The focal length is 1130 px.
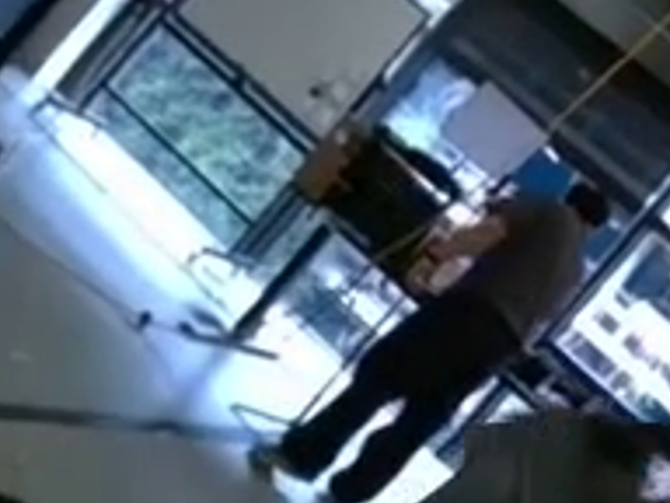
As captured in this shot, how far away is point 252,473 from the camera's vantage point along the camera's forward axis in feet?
12.251

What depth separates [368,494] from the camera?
12.267 feet

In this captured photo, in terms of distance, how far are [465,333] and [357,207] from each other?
0.716 m

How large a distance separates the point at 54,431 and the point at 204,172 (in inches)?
62.68

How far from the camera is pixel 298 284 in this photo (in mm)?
4274

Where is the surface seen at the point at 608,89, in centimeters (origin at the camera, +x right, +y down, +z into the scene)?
(104.3, -62.2, 423.5)

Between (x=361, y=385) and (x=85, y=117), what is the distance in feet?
5.212

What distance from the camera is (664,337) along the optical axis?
4023 mm

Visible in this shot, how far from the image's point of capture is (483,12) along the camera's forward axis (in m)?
4.383

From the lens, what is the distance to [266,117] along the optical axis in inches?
173.52

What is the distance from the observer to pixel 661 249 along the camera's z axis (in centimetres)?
408.8

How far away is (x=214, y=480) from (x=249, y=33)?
181.1 centimetres

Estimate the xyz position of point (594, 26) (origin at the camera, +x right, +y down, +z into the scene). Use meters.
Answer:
(0.995, -0.864, 4.268)

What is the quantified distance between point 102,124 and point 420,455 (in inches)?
69.84

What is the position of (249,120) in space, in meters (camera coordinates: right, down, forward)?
(-0.292, -0.484, 4.416)

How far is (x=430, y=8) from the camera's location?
4.366 m

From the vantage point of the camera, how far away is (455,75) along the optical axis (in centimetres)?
433.6
